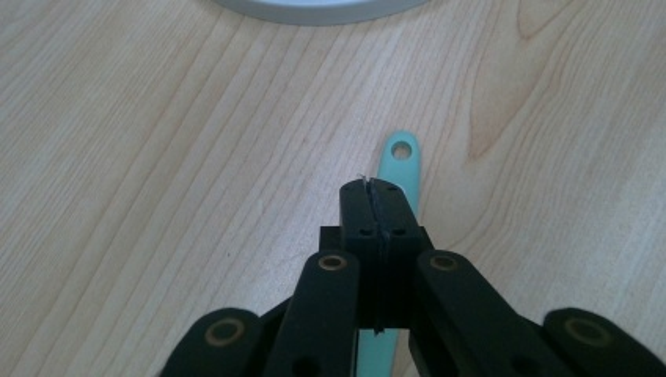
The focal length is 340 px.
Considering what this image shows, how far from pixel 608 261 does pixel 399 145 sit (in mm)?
87

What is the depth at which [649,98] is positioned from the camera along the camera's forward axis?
13.0 cm

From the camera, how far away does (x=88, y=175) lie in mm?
155

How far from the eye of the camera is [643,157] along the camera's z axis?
0.417 feet

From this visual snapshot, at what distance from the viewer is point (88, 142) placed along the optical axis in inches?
6.21

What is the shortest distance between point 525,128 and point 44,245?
0.212m

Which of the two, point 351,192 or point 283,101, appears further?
point 283,101

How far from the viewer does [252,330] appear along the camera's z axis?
0.057 m

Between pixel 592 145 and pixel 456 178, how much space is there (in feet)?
0.174

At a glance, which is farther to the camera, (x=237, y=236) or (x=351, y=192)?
(x=237, y=236)

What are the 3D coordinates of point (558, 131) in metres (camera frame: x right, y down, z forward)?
(0.088, -0.023, 0.133)

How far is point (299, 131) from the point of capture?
14.6cm

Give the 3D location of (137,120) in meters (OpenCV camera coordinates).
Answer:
(-0.090, -0.032, 0.156)

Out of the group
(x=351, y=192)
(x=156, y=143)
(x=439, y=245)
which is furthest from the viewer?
(x=156, y=143)

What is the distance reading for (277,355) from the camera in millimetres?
50

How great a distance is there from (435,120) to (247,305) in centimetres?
10.7

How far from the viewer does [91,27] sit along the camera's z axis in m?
0.168

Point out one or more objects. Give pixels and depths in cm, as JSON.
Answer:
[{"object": "teal strip", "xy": [404, 162], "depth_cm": 13.6}]
